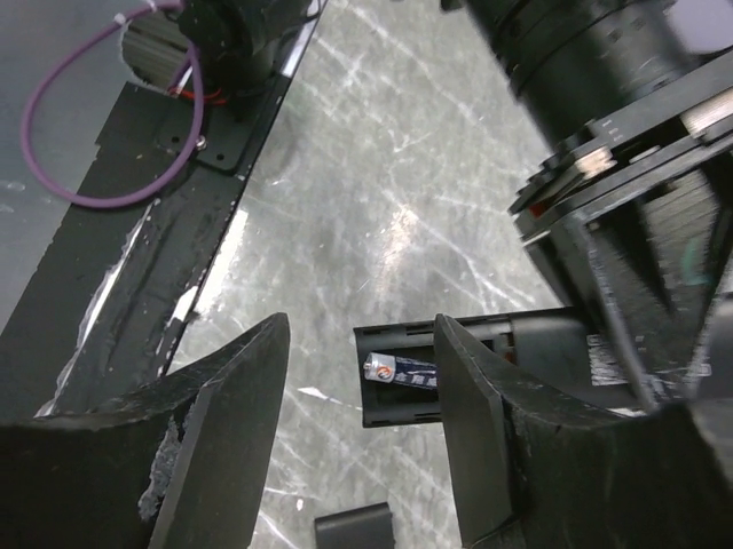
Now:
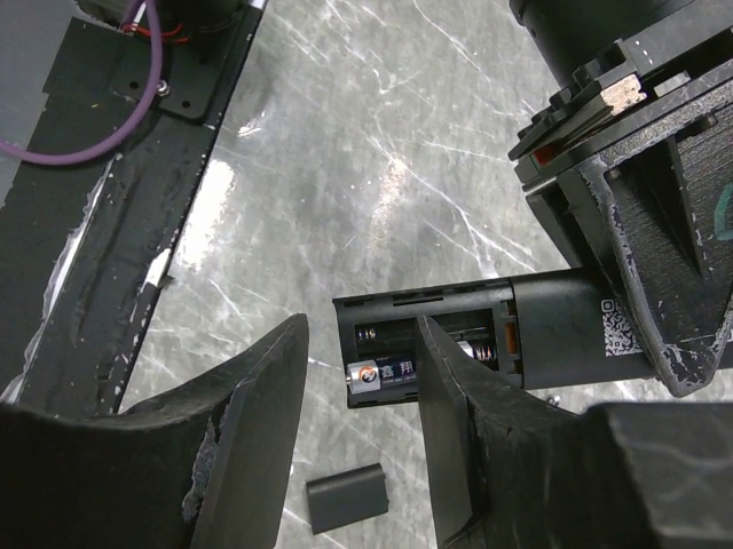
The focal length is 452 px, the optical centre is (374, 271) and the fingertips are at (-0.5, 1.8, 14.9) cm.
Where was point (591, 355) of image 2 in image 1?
[580, 383]
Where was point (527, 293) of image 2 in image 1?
[524, 327]
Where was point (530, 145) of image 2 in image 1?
[526, 202]
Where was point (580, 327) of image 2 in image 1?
[569, 358]
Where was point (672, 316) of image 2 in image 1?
[650, 350]
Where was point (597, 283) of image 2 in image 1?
[584, 320]
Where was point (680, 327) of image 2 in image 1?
[657, 360]
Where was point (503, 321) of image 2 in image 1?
[503, 351]
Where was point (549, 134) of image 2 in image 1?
[540, 192]
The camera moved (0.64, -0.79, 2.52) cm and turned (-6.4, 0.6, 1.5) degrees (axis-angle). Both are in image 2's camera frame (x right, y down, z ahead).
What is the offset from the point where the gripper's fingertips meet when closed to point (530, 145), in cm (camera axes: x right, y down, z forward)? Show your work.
Match in image 1: (526, 202)
Lens distortion: small
Without the rotation = (526, 202) rotated by (6.4, -0.6, -1.5) degrees = (522, 146)
Disparity in x = 522 − 530 = -8 px, too small to triangulate
Depth ≈ 14.7 cm
Right of the camera = (x − centre x) × depth / focal length = (530 − 374) × 14.7 / 452 = 5.1 cm
Down from the camera = (y − centre y) × depth / focal length = (145 − 271) × 14.7 / 452 = -4.1 cm
From the fingertips = (right, down, depth) − fingertips = (5.1, -4.1, 14.7) − (-0.5, 1.8, 14.9) = (5.6, -5.9, -0.2) cm
If I closed now, would that point be between the fingertips? no
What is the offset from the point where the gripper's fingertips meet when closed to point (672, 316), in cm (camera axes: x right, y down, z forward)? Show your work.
Match in image 1: (650, 350)
Lens distortion: small
Without the rotation = (650, 350) rotated by (6.4, -0.6, -1.5) degrees = (642, 291)
Disparity in x = 642 − 672 = -30 px
Pixels from centre = 642 − 374 = 268 px
Depth = (focal length × move right − pixels from centre × move ahead) / disparity = (452 × 0.64 − 268 × 2.52) / (-30) = (289.28 − 675.36) / (-30) = -386.08 / (-30) = 12.9 cm
Right of the camera = (x − centre x) × depth / focal length = (672 − 374) × 12.9 / 452 = 8.5 cm
Down from the camera = (y − centre y) × depth / focal length = (316 − 271) × 12.9 / 452 = 1.3 cm
From the fingertips = (right, down, depth) − fingertips = (8.5, 1.3, 12.9) − (-0.5, 1.8, 14.9) = (9.0, -0.5, -2.0) cm
If I closed now, would that point be between the fingertips? no
